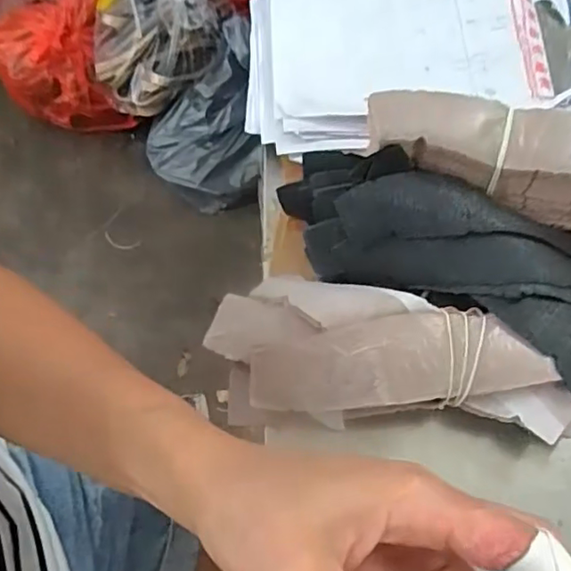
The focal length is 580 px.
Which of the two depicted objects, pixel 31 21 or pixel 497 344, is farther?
pixel 31 21

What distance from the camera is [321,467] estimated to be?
0.19 meters

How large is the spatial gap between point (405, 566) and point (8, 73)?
135.2cm

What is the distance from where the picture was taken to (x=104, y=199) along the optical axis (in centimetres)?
127.7

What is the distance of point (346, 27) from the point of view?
1.353 feet

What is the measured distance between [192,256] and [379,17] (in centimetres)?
80.6

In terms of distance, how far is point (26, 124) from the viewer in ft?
4.37

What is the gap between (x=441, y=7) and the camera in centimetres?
43.1

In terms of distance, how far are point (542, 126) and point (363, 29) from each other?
153mm

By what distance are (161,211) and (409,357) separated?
1029 mm

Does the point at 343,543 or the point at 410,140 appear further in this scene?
the point at 410,140

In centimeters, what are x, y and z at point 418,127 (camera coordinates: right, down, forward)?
(7.1, -8.3, 31.6)

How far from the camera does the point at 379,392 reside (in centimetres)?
29.0

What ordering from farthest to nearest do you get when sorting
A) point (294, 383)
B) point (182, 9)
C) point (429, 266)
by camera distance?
point (182, 9)
point (429, 266)
point (294, 383)

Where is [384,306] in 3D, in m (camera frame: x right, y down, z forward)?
(0.054, 0.012, 0.311)

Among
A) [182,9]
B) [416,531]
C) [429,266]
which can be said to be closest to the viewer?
[416,531]

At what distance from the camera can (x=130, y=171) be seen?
129.1 centimetres

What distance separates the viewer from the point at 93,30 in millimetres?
1220

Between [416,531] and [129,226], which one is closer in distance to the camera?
[416,531]

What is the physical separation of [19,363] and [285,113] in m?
0.23

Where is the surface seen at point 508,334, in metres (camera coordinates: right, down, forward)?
(0.120, 0.027, 0.305)

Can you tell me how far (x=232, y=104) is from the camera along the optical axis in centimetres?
119.1

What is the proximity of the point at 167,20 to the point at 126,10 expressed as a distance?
8.5cm
